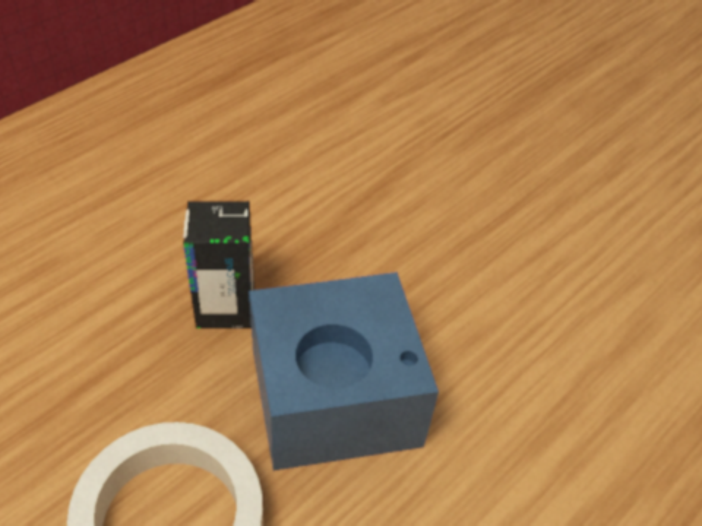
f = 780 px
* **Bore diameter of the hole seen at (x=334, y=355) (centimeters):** 4.3
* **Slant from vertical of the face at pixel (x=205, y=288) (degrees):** 0
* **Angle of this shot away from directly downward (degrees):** 42
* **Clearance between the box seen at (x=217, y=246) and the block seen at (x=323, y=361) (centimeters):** 1.7
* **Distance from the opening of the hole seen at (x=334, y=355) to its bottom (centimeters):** 1.8
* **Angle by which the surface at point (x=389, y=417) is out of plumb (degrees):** 0
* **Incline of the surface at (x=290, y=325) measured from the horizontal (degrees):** 0
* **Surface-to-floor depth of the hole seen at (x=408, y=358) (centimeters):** 0.9
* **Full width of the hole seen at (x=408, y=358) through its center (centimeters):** 1.0
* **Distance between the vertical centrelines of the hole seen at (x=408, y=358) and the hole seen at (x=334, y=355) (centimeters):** 4.2
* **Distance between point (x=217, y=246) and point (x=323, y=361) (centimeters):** 9.3
